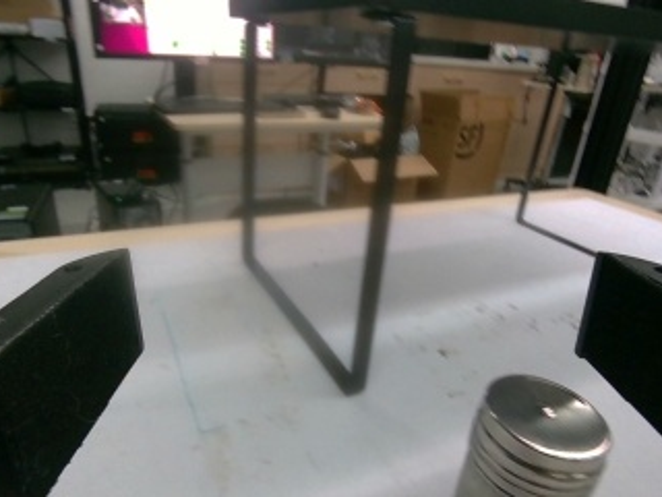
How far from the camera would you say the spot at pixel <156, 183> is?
approx. 103.5 inches
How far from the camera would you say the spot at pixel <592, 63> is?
approx. 100.9 inches
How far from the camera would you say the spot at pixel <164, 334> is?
approx. 12.0 inches
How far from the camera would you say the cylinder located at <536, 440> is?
approx. 5.6 inches
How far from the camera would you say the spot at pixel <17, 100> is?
approx. 93.0 inches
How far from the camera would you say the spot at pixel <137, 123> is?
approx. 97.4 inches
